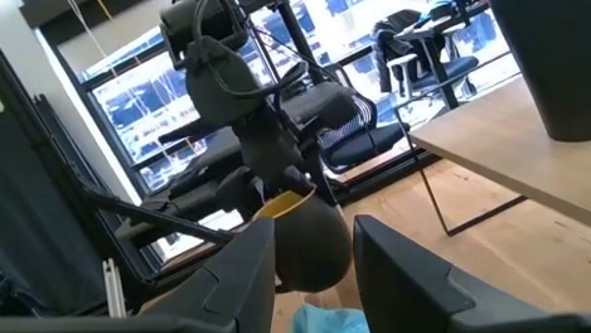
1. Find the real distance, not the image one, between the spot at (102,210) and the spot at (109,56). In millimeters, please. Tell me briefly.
Approximately 3141 millimetres.
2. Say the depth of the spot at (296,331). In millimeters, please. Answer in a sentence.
The spot at (296,331) sits about 419 millimetres away.
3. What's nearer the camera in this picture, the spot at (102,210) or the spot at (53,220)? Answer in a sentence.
The spot at (102,210) is in front.
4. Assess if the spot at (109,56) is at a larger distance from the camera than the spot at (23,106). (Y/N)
Y
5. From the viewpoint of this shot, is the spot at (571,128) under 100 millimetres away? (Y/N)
N
